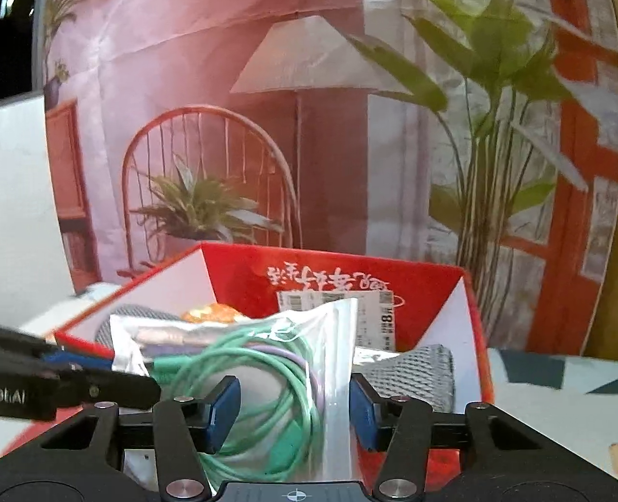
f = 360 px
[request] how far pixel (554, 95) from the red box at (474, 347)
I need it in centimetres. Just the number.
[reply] 39.5
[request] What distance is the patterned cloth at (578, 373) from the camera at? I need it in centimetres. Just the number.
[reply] 35.2
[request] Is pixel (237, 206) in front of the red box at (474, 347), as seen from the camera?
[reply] No.
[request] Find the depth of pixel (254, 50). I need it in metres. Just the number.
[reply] 0.513
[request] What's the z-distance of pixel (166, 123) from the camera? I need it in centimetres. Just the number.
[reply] 61.0
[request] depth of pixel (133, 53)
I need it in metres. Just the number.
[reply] 0.586
